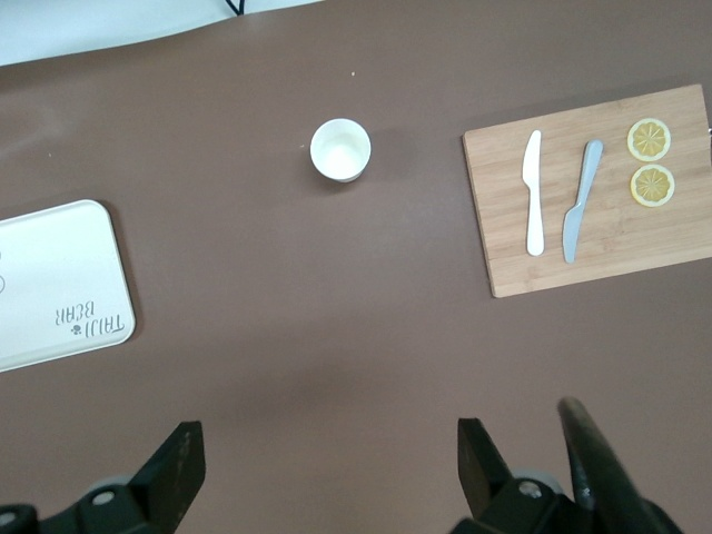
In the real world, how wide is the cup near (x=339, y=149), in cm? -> It measures about 8 cm.
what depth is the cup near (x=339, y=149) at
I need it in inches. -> 22 in.
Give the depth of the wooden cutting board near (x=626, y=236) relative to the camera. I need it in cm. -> The depth is 60 cm.
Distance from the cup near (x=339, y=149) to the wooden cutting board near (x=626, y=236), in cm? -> I'd say 42 cm.
